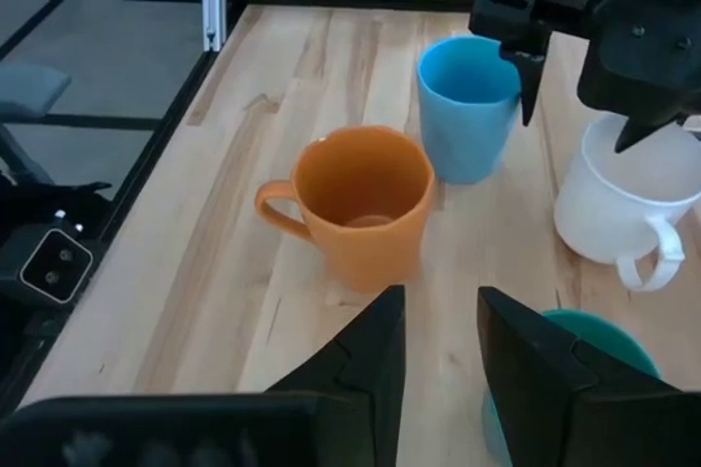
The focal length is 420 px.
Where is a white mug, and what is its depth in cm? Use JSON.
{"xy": [631, 204], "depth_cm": 25.2}
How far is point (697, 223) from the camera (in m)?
0.356
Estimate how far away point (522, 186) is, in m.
0.378
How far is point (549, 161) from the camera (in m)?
0.396
